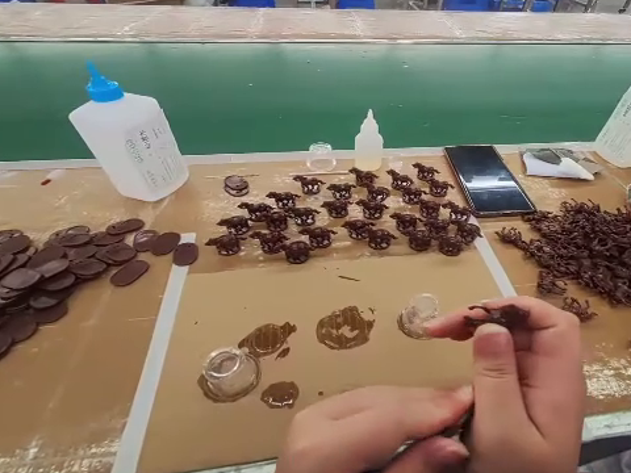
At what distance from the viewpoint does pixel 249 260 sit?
1.473ft

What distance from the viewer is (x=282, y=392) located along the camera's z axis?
35.4 cm

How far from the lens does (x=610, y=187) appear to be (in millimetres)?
485

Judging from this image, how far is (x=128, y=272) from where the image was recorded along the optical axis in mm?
451

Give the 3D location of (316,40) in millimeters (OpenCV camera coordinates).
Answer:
(-6, -640, 936)

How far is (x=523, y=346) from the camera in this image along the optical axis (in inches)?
8.79

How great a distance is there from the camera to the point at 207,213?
50.2 cm

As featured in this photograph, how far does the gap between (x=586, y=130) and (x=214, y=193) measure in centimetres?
61.4

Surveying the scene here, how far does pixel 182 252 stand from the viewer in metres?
0.462

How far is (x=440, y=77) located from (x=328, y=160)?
0.458 metres

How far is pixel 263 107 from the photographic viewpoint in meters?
0.735

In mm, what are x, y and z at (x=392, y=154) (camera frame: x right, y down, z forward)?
(107, -151, 561)

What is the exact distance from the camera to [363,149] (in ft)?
1.646

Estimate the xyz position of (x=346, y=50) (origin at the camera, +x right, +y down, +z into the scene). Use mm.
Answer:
(66, -570, 877)

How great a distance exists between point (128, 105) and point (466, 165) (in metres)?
0.401
